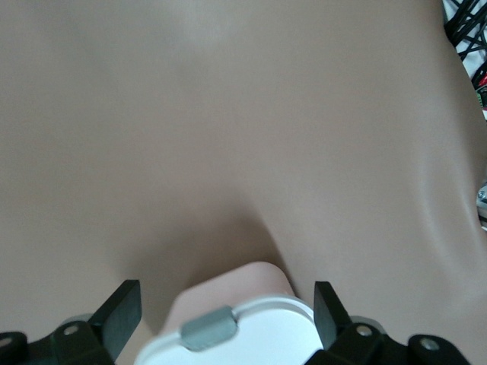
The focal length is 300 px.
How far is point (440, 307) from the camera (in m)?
0.518
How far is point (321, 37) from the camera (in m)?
0.402
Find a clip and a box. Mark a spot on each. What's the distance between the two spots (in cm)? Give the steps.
Clip: pixel (207, 329), depth ≈ 32.3 cm
Box: pixel (262, 338), depth ≈ 33.1 cm
Difference across the image ≈ 6.3 cm
Depth difference = 33.1 - 32.3 = 0.8 cm
Total distance = √(difference across the image² + depth difference²) = √(6.3² + 0.8²) = 6.4 cm
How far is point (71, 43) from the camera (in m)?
0.387
